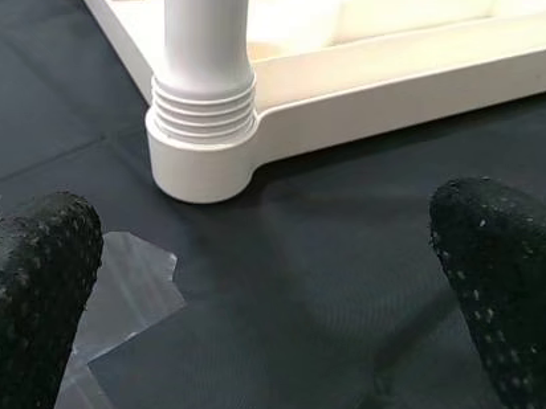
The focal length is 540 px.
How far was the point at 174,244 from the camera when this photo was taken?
23.7cm

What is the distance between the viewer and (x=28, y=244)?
72 millimetres

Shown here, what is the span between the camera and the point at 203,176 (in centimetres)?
24.6

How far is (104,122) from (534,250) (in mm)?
265

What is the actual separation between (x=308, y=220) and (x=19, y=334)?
196 mm

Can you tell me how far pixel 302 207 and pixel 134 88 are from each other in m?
0.145

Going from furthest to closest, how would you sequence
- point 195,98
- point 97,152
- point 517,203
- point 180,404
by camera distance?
point 97,152 → point 195,98 → point 180,404 → point 517,203

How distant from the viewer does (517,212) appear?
84 mm

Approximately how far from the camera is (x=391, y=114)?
29.6 centimetres

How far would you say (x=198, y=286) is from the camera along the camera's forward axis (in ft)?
0.721

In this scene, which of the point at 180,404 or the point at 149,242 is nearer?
the point at 180,404

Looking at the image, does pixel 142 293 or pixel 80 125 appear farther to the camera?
pixel 80 125

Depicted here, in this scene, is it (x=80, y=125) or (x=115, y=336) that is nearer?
(x=115, y=336)

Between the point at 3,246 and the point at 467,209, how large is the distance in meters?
0.073

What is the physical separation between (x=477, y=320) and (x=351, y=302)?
0.432 feet

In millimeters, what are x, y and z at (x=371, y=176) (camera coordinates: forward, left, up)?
(282, -51, 15)

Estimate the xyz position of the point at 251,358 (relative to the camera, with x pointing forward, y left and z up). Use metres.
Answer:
(0.197, 0.008, -0.055)

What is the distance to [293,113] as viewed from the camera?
0.263 m

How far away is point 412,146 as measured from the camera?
30.5 cm

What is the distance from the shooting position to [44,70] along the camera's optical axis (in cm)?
33.7

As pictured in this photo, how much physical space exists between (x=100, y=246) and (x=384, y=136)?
236mm

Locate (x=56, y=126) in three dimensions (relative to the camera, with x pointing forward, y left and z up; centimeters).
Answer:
(29.1, 12.3, 4.4)

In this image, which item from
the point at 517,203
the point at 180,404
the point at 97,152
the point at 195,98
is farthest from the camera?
the point at 97,152
